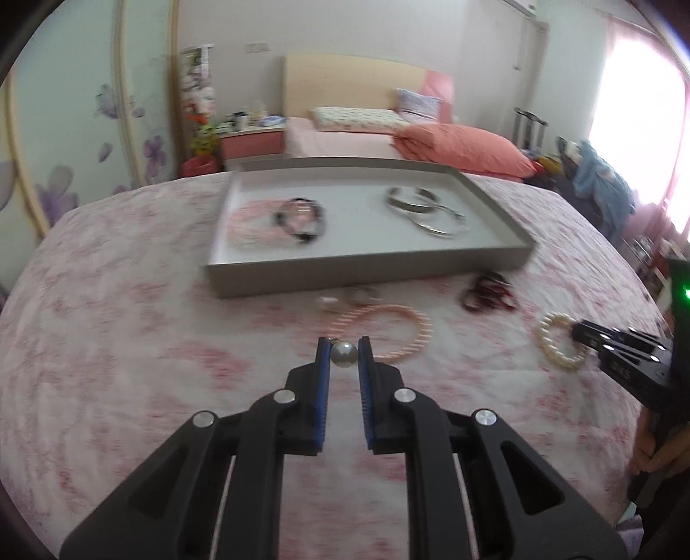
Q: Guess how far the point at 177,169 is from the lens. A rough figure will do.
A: Approx. 1.66 meters.
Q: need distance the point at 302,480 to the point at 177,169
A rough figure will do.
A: Approx. 2.26 meters.
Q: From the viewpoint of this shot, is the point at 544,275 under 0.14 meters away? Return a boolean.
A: False
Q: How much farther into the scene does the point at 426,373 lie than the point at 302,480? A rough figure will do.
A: Approx. 0.05 meters.
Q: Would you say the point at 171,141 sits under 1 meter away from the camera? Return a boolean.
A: False
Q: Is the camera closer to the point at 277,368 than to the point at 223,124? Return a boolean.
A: True
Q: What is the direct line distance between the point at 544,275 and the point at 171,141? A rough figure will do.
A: Approx. 2.24 meters.
